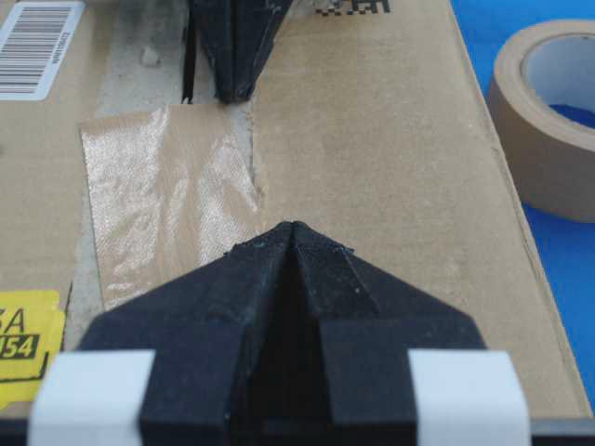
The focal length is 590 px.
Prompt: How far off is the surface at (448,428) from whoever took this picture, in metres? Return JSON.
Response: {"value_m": 0.060}

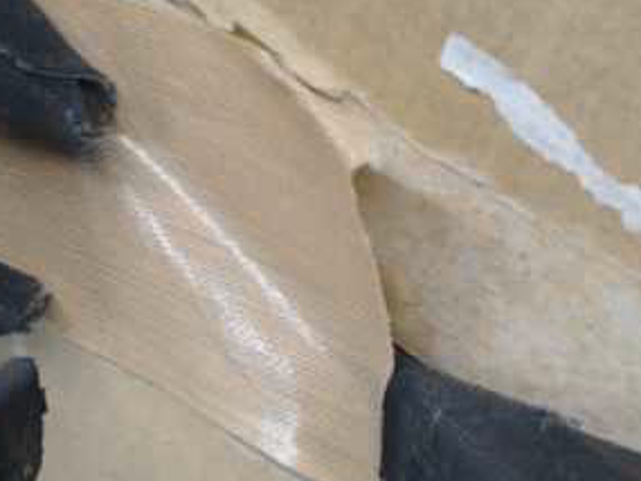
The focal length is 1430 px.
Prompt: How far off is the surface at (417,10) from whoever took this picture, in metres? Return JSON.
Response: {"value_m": 0.117}

